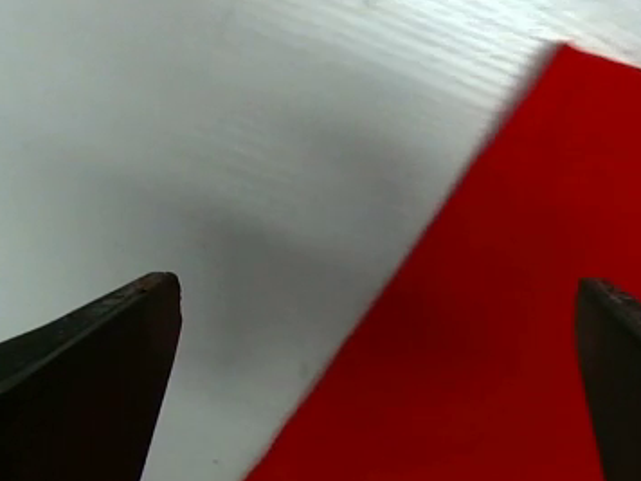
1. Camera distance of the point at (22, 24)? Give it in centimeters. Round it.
25cm
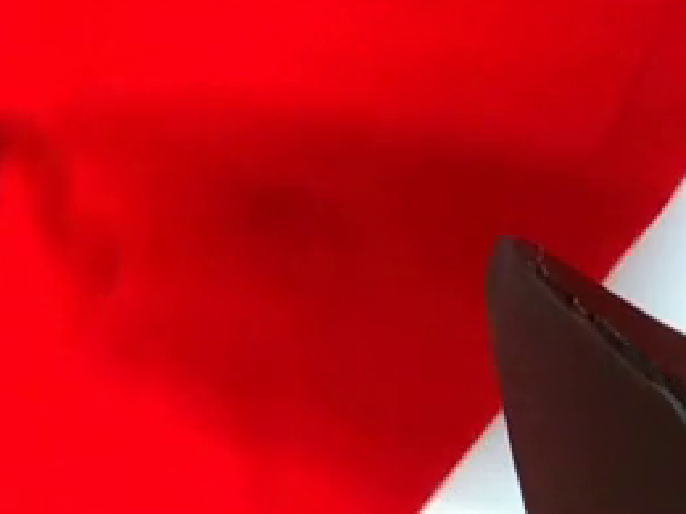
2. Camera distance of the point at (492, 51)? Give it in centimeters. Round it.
20cm
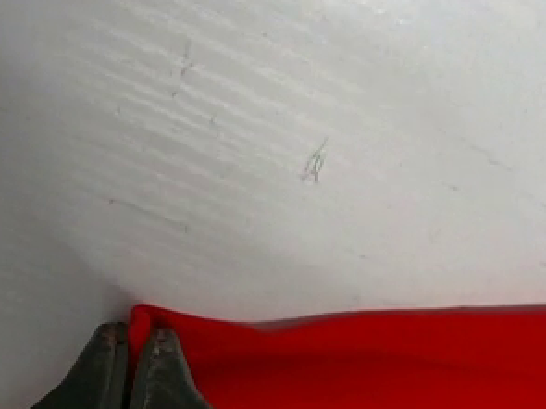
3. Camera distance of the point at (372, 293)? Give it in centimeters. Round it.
16cm
